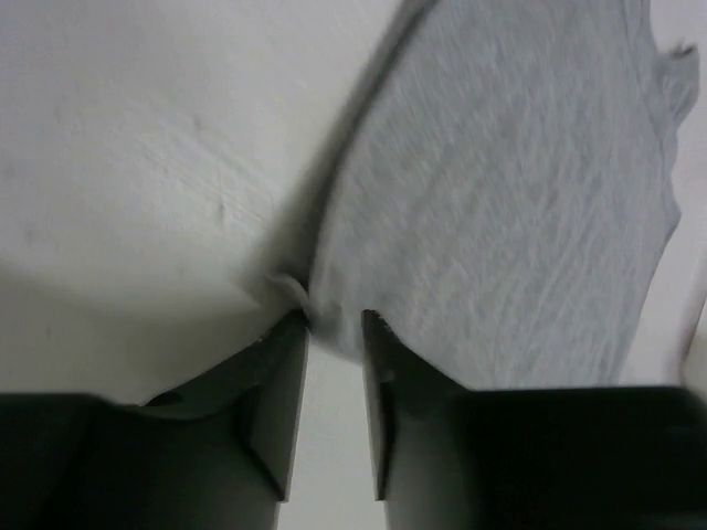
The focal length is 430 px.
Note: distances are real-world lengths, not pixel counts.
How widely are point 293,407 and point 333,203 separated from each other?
71mm

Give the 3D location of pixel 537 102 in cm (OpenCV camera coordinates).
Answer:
(10.3, -9.1, 23.0)

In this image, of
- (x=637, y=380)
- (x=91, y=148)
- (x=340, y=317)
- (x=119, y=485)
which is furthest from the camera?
(x=637, y=380)

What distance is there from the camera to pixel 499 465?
3.0 cm

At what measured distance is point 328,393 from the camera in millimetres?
172

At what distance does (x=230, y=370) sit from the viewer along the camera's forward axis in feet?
0.297

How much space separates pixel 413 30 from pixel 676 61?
1.060 ft

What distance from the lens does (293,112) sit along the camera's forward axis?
14.0cm

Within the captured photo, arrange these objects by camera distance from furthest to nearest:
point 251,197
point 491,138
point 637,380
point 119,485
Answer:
point 637,380
point 491,138
point 251,197
point 119,485

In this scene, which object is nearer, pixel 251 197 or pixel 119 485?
pixel 119 485

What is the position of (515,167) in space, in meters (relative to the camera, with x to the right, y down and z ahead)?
(0.089, -0.055, 0.226)

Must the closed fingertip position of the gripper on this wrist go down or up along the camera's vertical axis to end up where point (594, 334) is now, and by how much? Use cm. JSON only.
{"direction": "down", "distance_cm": 3.2}

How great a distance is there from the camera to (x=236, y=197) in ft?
0.438

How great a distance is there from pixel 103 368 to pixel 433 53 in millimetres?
164

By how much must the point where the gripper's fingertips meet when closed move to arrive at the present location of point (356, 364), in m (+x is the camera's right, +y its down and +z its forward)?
(0.009, 0.022, 0.029)

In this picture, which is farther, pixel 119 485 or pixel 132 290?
pixel 132 290

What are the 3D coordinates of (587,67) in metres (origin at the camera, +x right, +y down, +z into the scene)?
(0.148, -0.124, 0.261)

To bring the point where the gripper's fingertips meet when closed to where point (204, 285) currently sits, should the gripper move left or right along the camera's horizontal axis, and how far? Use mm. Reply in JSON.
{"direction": "left", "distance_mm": 38}

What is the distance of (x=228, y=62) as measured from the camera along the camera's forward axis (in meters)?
0.124

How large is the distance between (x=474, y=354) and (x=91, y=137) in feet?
0.642

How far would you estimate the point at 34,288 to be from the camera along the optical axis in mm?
104

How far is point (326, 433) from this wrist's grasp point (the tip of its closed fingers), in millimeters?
56

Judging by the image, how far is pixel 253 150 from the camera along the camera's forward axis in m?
0.134

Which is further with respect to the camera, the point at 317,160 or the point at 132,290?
the point at 317,160

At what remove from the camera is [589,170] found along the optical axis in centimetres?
28.3

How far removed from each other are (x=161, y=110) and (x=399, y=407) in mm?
100

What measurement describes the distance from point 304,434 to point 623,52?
0.319 metres
